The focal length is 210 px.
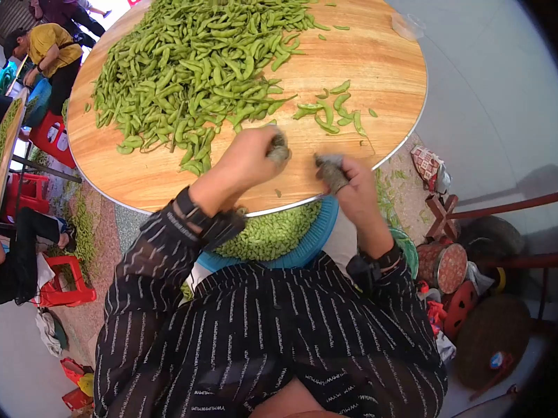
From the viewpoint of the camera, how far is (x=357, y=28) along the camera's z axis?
0.38 meters

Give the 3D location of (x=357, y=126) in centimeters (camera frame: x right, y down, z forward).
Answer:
(14.3, -14.5, 34.3)

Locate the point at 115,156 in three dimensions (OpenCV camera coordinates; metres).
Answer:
(-0.343, -0.111, 0.344)

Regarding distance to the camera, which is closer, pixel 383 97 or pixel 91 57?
pixel 383 97

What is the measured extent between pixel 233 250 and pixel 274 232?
12.0 centimetres

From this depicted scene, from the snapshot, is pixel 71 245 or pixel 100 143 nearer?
pixel 100 143

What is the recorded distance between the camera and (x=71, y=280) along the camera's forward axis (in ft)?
3.02

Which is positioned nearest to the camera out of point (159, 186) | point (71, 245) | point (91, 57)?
point (159, 186)

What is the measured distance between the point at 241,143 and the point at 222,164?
0.121 feet

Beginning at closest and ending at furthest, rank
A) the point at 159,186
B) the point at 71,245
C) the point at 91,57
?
the point at 159,186 < the point at 91,57 < the point at 71,245

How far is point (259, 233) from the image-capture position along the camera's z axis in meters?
0.58

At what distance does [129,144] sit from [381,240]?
478 mm

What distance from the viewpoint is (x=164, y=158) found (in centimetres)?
34.2

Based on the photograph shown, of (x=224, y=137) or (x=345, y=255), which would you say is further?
(x=345, y=255)

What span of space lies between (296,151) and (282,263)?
0.30 m

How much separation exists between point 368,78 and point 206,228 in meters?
0.42

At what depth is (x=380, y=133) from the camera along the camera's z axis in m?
0.34

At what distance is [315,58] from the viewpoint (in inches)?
14.44

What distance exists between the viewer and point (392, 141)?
0.34m

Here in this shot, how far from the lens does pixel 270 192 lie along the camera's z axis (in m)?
0.33

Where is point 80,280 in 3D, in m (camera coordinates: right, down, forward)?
(-1.351, 0.532, 0.937)

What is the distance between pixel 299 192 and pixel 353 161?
10.5 cm

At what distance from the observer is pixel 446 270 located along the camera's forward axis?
2.467 ft
